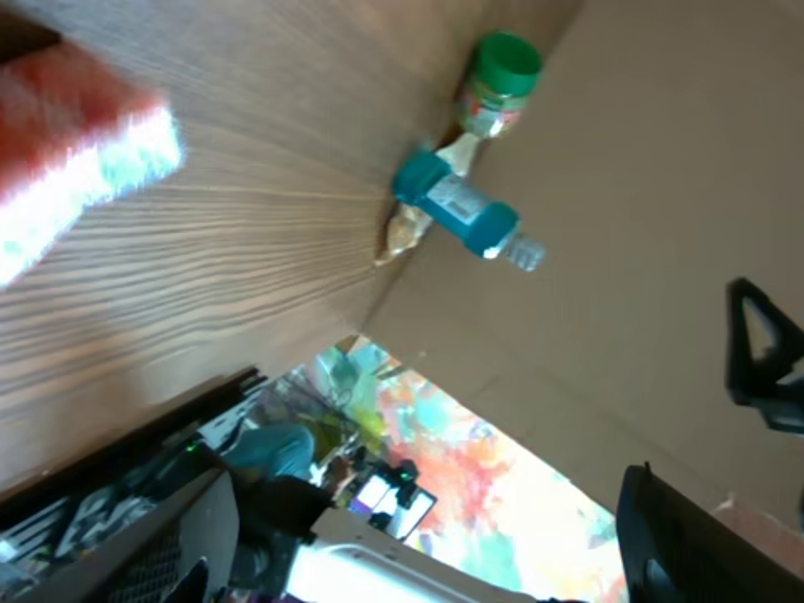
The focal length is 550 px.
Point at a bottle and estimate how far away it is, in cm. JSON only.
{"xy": [479, 218], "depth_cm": 57.0}
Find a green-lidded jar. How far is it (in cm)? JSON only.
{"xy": [508, 64], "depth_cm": 51.2}
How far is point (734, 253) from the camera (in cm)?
78.0
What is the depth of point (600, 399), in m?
0.841
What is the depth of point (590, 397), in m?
0.845
